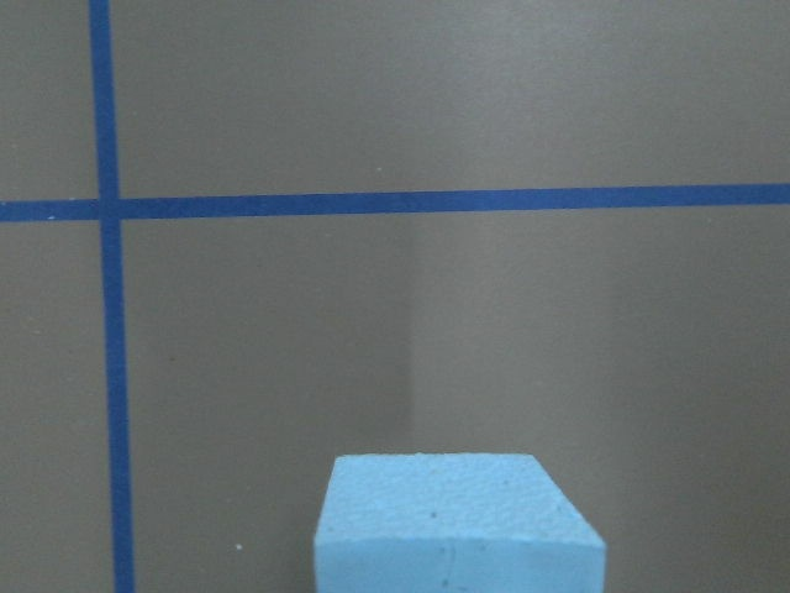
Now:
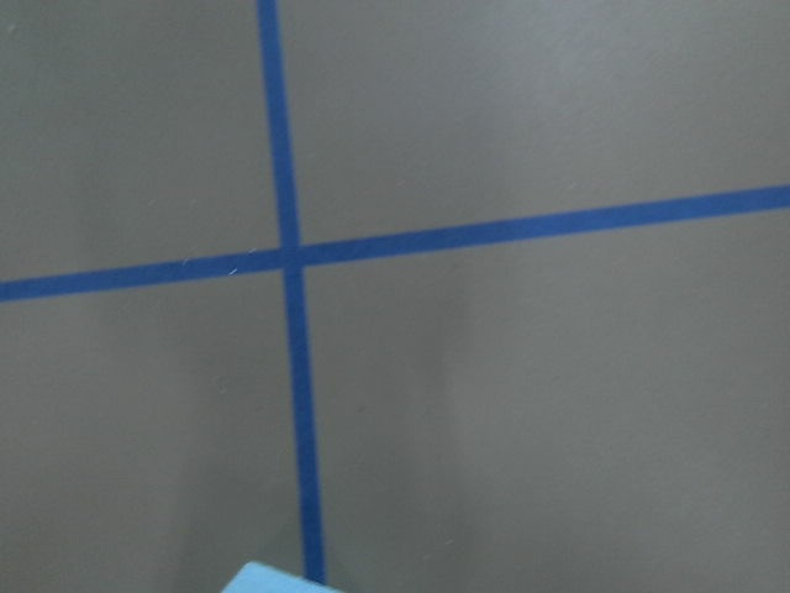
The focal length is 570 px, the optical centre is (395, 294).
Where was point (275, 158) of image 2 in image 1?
[99, 111]
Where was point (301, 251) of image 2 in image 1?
[120, 204]
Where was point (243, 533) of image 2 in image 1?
[53, 469]
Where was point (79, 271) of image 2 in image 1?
out of view
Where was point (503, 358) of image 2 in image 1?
[306, 317]
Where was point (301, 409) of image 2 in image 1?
[113, 355]
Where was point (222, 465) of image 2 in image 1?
[34, 405]
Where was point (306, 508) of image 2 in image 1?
[114, 448]
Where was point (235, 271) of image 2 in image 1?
[54, 219]
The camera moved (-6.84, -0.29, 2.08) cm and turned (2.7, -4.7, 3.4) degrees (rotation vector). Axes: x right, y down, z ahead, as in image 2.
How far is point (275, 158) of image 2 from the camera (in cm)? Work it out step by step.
Same point in image 1: (99, 111)
Lens distortion: small
Corrected for the turn = (99, 111) rotated by (-2.7, 4.7, -3.4) degrees = (150, 162)
Shift in x = 150 − 275 = -125 px
Pixels from centre = 150 − 395 = -245 px
Depth = (focal length × move right − pixels from centre × move ahead) ÷ shift = (570 × (-6.84) − (-245) × 2.08) ÷ (-125) = (-3898.8 − (-509.6)) ÷ (-125) = -3389.2 ÷ (-125) = 27.1 cm
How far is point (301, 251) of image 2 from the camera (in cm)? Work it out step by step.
Same point in image 1: (120, 204)
Lens distortion: small
Corrected for the turn = (120, 204) rotated by (-2.7, 4.7, -3.4) degrees = (173, 248)
Shift in x = 173 − 301 = -128 px
Pixels from centre = 173 − 395 = -222 px
Depth = (focal length × move right − pixels from centre × move ahead) ÷ shift = (570 × (-6.84) − (-222) × 2.08) ÷ (-128) = (-3898.8 − (-461.76)) ÷ (-128) = -3437.04 ÷ (-128) = 26.9 cm
